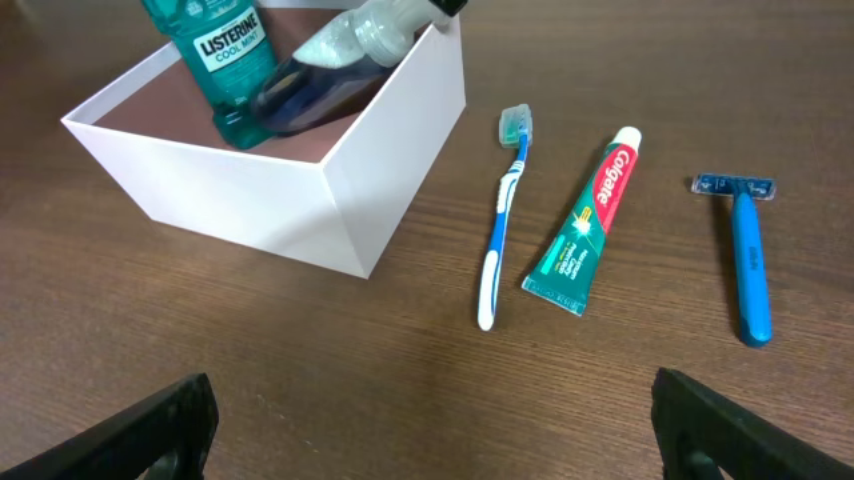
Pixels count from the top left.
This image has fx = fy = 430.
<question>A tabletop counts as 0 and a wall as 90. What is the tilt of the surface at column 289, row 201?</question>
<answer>88 deg</answer>
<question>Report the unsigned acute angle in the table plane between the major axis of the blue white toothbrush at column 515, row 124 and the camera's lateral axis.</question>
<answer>80 deg</answer>
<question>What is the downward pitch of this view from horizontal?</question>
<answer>49 deg</answer>
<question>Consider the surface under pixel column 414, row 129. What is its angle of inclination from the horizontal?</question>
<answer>89 deg</answer>
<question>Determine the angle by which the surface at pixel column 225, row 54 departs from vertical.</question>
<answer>4 deg</answer>
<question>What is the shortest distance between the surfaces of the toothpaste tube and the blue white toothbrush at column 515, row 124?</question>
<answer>1.3 cm</answer>
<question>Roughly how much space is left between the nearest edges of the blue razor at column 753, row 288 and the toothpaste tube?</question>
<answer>3.6 cm</answer>
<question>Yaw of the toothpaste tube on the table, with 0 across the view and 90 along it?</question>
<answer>54 deg</answer>
